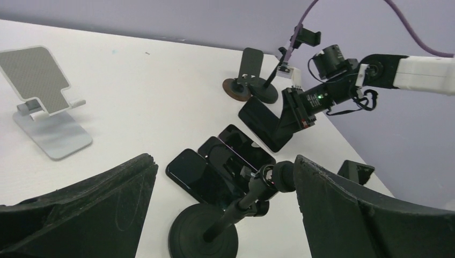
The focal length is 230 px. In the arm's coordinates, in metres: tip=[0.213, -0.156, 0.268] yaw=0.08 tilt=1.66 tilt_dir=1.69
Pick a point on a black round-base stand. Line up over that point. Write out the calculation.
Black round-base stand: at (214, 228)
Going straight down, the gripper lands: below the image
Error right in the image ≈ 0.068 m
Error up in the image ≈ 0.038 m
Image right, in the arm's axes = (cos(yaw), sin(yaw)) = (cos(0.08), sin(0.08)) = (0.997, 0.080)
Image up, in the arm's axes = (-sin(yaw), cos(yaw)) = (-0.080, 0.997)
Move = error right × image right + error up × image up = 0.068 × (0.997, 0.080) + 0.038 × (-0.080, 0.997) = (0.065, 0.043) m
Goal = tip + move = (0.213, -0.156) + (0.065, 0.043) = (0.278, -0.113) m
Length of the move = √(0.065² + 0.043²) = 0.078 m
Lined up already (within 0.02 m)? 0.078 ≥ 0.02, so no
